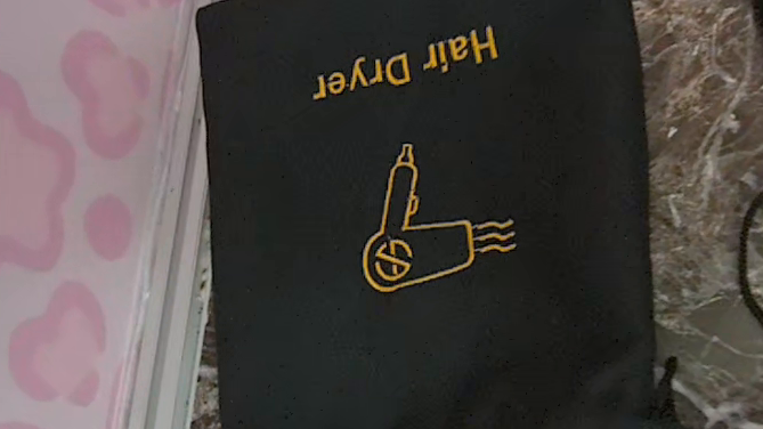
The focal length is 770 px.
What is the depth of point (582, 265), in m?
0.31
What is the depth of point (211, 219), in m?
0.37
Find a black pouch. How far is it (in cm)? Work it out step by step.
Location: (420, 83)
Edge pixels: (211, 213), (647, 183)
Size in pixels = √((647 - 211)² + (213 - 183)²) = 437 px
Actual size ≈ 20.0 cm
Depth = focal length × actual size / size in pixels = 770 × 20.0 / 437 = 35.2 cm
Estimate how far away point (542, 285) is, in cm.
31.8
